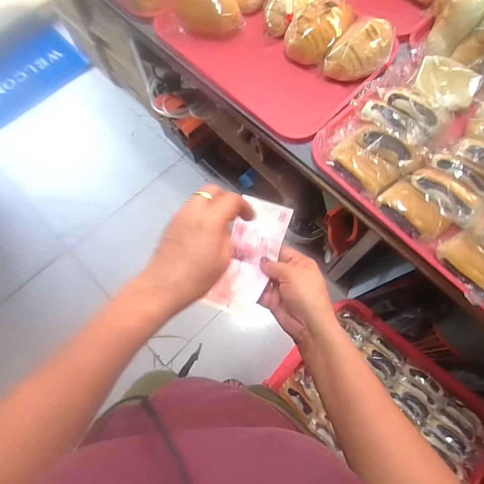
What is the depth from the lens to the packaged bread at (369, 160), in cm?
54.3
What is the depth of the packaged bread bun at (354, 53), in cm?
59.2
